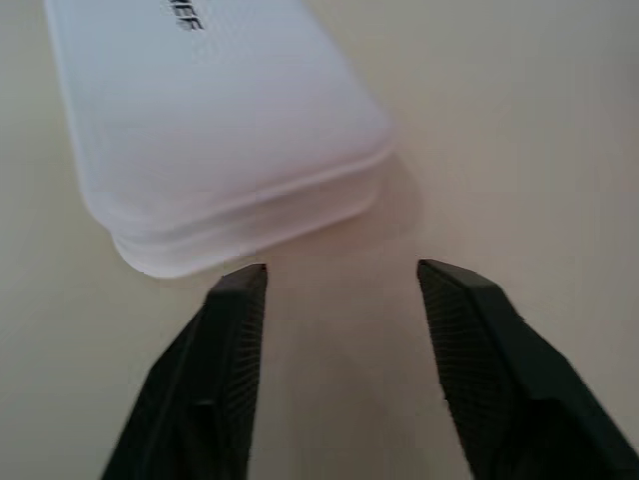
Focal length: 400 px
i need the depth for the surface at (166,246)
Use cm. Reply in plain English. 10.2 cm from the camera.
Identify the one closer to the camera: the surface at (202,258) or the surface at (458,306). Reply in plain English. The surface at (458,306), it seems.
Depth reading at the surface at (206,207), in cm? Reply in plain English. Close to 9.6 cm.
In this picture, how far from the camera is the surface at (486,305), in cm? Reply in plain English. It's 7.0 cm away.
